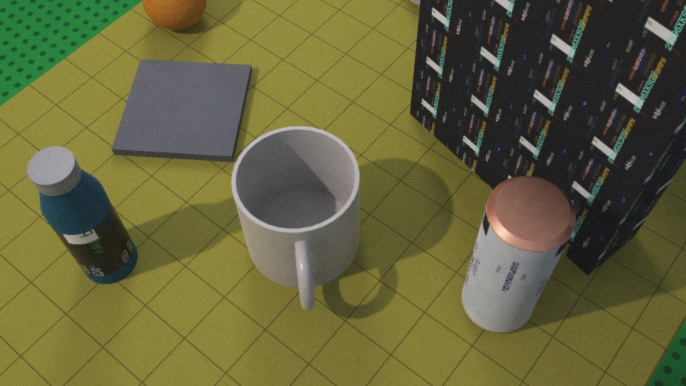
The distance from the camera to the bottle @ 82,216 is 477 mm.
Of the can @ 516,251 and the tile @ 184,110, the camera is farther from the tile.
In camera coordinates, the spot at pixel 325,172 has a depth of 563 mm.
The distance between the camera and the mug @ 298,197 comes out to 588 mm.
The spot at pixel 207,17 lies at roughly 710 mm from the camera.
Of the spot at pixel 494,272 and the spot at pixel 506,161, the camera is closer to the spot at pixel 494,272.
